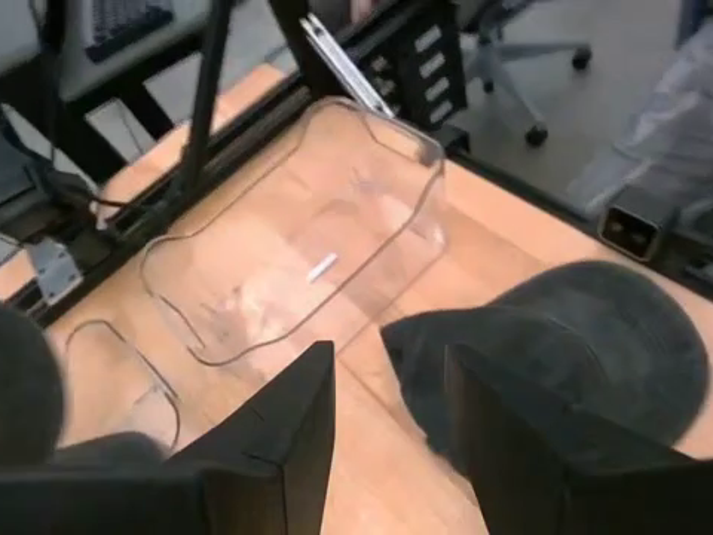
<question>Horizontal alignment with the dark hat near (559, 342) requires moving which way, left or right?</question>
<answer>Right</answer>
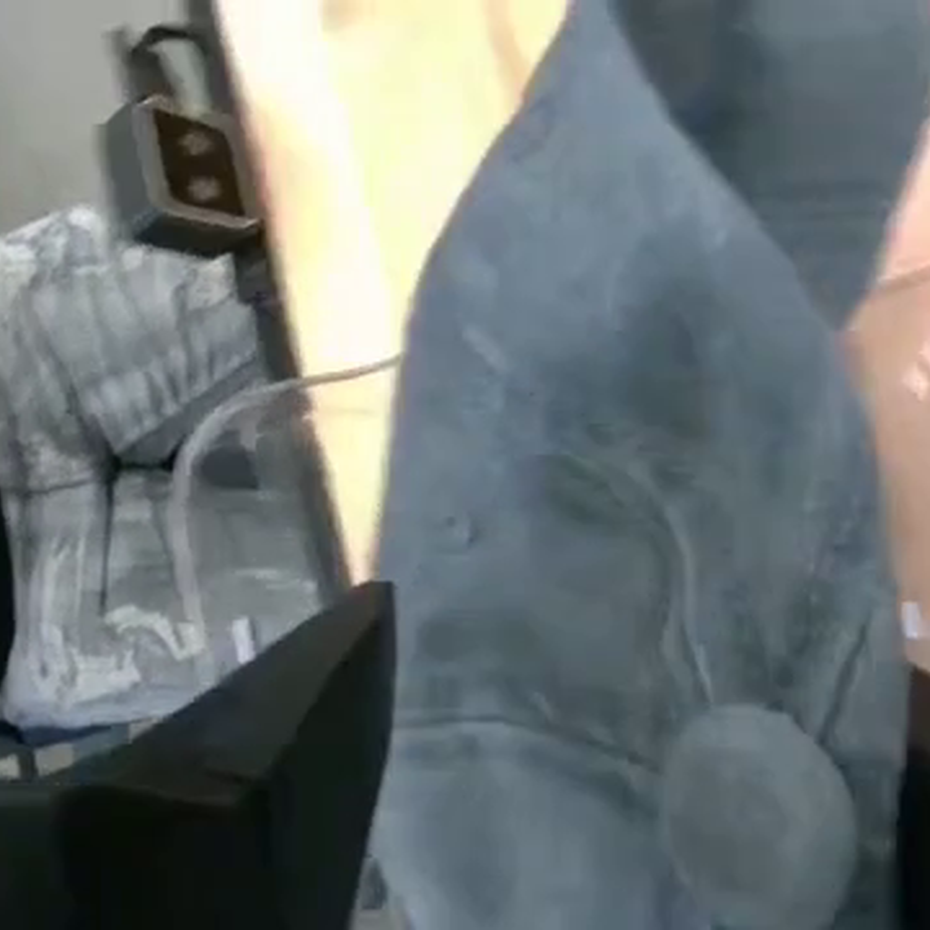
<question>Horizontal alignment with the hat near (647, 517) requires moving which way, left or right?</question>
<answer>Right</answer>
